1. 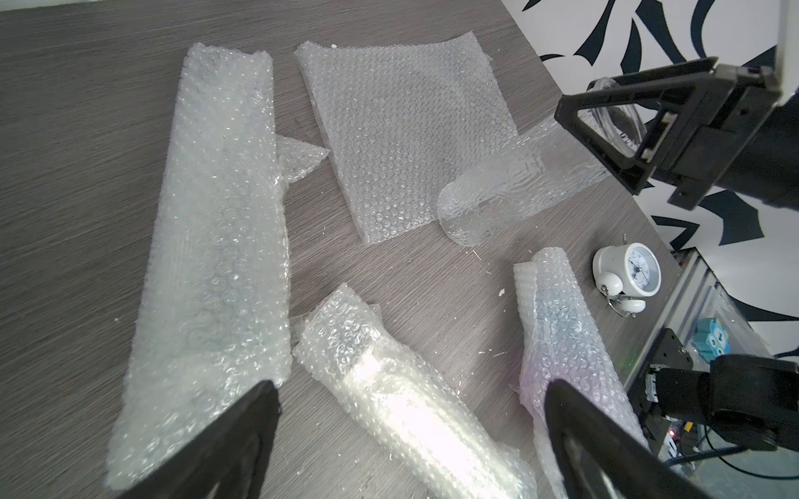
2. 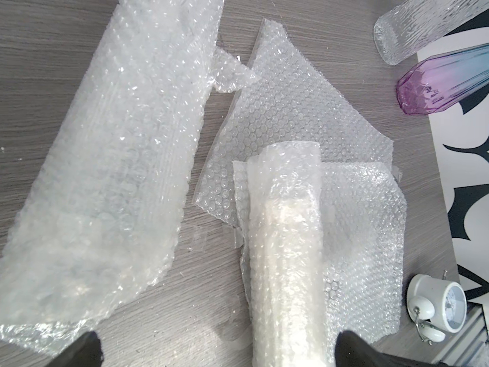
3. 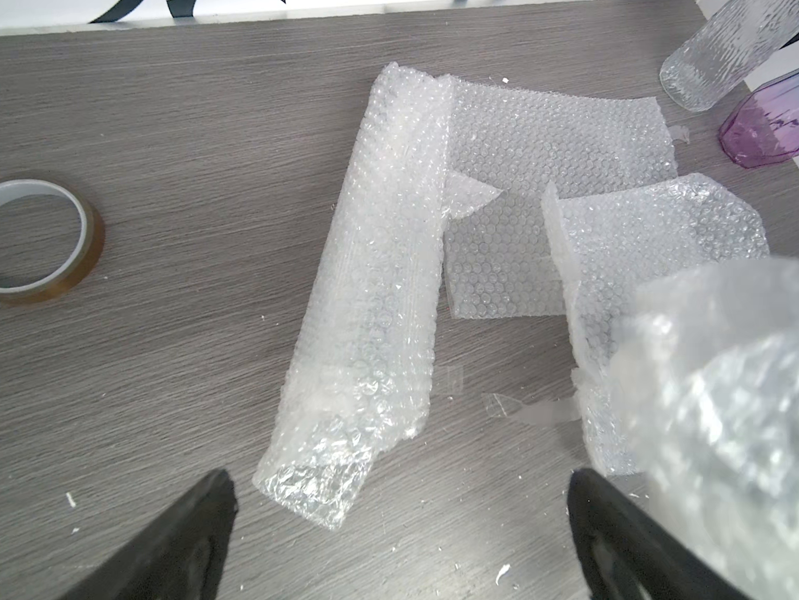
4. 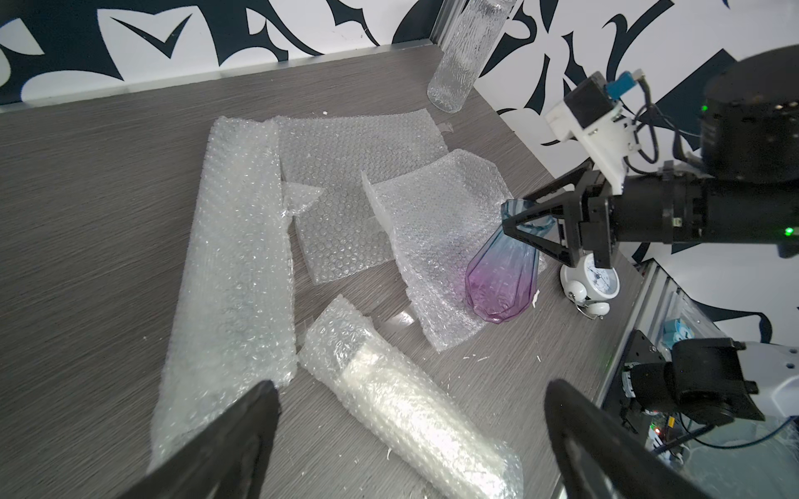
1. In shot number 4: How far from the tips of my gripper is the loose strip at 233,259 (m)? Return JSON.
{"estimate_m": 0.216}
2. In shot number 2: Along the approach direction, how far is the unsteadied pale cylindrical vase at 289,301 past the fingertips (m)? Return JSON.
{"estimate_m": 0.101}
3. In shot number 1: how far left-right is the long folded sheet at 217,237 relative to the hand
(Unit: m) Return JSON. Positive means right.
{"right_m": -0.134}
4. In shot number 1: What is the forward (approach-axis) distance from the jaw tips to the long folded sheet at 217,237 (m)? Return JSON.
{"estimate_m": 0.114}
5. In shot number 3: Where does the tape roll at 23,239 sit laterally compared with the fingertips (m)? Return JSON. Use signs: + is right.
{"right_m": -0.277}
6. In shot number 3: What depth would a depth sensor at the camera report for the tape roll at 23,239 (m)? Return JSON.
{"estimate_m": 0.260}
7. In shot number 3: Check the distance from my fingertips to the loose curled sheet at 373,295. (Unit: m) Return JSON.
{"estimate_m": 0.131}
